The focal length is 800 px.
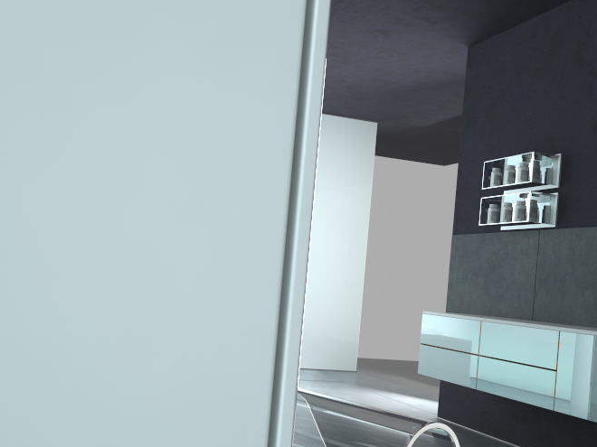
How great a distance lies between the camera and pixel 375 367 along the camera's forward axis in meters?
13.2

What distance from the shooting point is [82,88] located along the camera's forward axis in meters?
0.67

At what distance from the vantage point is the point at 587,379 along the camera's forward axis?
5.03 m

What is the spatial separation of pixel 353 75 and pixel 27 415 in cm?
935

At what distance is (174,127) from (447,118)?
11.3 meters

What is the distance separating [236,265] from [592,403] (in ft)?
15.6

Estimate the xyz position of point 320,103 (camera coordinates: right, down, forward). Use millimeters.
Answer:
(20, -110, 742)

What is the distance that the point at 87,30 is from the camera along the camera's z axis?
67cm

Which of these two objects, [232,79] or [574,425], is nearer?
[232,79]

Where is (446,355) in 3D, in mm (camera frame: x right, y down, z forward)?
(1226, 1095, 6623)

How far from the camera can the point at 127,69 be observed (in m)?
0.68

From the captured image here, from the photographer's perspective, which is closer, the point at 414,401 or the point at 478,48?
the point at 478,48

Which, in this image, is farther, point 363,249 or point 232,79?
point 363,249

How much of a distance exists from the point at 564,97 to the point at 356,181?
5.47 meters

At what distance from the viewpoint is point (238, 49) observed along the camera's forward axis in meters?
0.72

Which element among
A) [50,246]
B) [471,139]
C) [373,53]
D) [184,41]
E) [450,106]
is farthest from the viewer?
[450,106]

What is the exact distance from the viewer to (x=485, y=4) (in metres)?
7.10

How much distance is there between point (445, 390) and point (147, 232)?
765cm

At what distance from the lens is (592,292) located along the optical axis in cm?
615

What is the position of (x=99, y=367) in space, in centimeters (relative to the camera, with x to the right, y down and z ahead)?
(-17, 12, 66)

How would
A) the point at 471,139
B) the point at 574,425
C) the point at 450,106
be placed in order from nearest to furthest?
the point at 574,425, the point at 471,139, the point at 450,106

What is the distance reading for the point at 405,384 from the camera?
1103cm

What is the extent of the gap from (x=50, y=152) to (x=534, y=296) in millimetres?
6562
